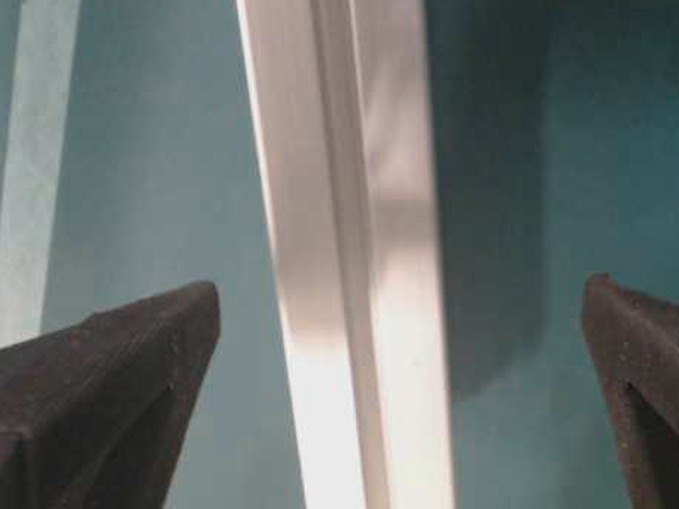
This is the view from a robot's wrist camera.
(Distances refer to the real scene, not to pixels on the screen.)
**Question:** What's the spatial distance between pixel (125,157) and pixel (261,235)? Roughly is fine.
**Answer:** 4 centimeters

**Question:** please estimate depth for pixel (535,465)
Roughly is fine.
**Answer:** 25 centimeters

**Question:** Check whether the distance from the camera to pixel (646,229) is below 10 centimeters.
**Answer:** no

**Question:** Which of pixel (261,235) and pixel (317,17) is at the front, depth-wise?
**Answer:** pixel (317,17)

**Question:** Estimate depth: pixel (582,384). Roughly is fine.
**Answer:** 25 centimeters

